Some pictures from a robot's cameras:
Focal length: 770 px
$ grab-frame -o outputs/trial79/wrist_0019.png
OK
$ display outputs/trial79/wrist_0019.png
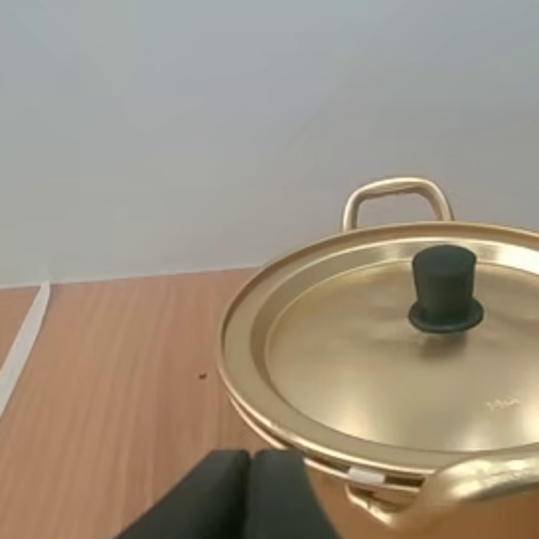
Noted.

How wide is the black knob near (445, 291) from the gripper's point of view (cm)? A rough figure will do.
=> 2 centimetres
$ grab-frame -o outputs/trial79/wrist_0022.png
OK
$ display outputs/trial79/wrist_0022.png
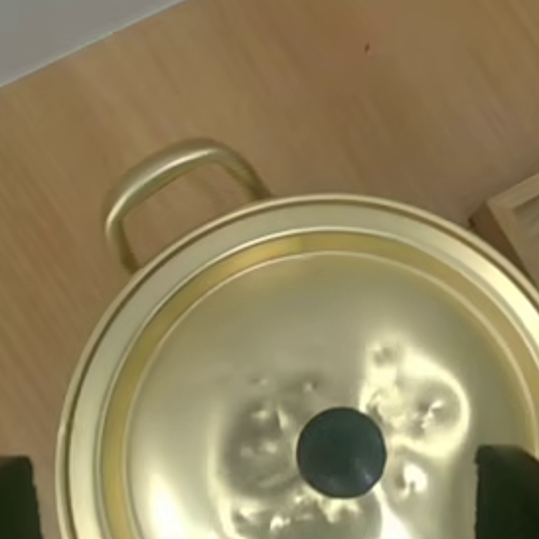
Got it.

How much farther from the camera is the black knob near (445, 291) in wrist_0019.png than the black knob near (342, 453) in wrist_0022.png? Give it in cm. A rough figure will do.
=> 6 centimetres
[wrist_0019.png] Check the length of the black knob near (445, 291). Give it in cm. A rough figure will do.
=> 3 centimetres
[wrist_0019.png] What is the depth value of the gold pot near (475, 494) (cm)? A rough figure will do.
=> 20 centimetres
